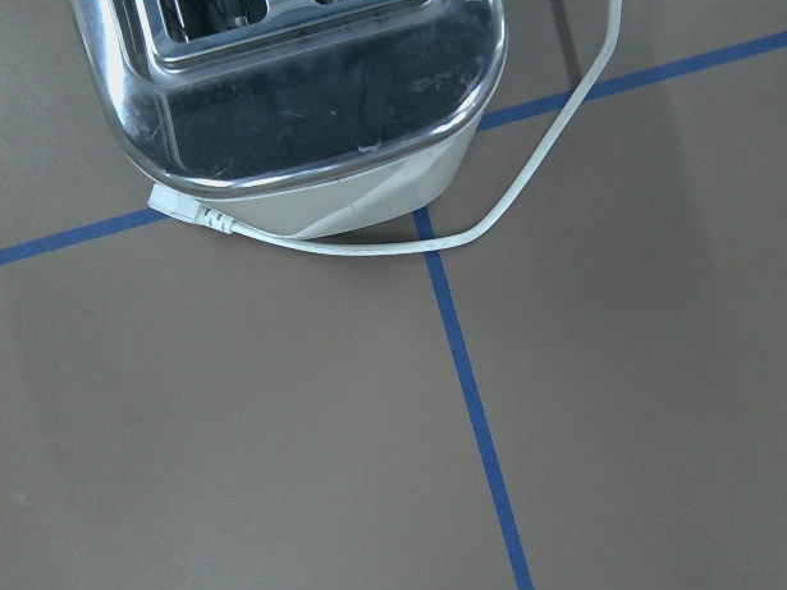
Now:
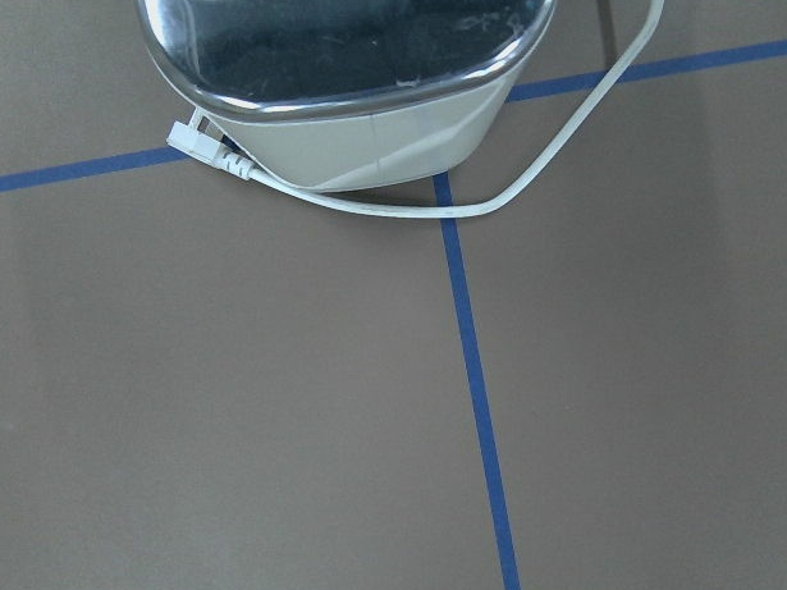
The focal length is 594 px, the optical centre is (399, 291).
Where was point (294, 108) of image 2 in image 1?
[262, 181]
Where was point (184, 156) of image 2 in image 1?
[166, 217]
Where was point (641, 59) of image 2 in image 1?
[605, 76]
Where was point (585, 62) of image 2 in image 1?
[550, 83]
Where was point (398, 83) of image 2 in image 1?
[360, 149]
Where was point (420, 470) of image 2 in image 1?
[428, 501]
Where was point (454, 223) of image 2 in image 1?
[438, 255]
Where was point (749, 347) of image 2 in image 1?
[740, 348]
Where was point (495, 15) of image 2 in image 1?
[447, 75]
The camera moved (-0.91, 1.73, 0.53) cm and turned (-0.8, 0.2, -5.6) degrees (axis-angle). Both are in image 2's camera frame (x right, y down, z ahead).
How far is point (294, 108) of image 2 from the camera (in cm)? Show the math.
In image 1: (262, 181)
Lens distortion: small
Corrected for the turn = (262, 181) rotated by (0.8, -0.2, 5.6) degrees = (271, 159)
Shift in y = 159 - 108 = 51 px
Pixels from centre = 159 - 291 = -132 px
Depth = (focal length · move down - pixels from centre · move ahead) / shift = (594 · 1.73 - (-132) · 0.53) / 51 = (1027.62 - (-69.96)) / 51 = 1097.58 / 51 = 21.5 cm
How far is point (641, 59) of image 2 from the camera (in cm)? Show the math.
In image 1: (605, 76)
Lens distortion: small
Corrected for the turn = (605, 76) rotated by (0.8, -0.2, 5.6) degrees = (624, 88)
Shift in y = 88 - 59 = 29 px
Pixels from centre = 88 - 291 = -203 px
Depth = (focal length · move down - pixels from centre · move ahead) / shift = (594 · 1.73 - (-203) · 0.53) / 29 = (1027.62 - (-107.59)) / 29 = 1135.21 / 29 = 39.1 cm
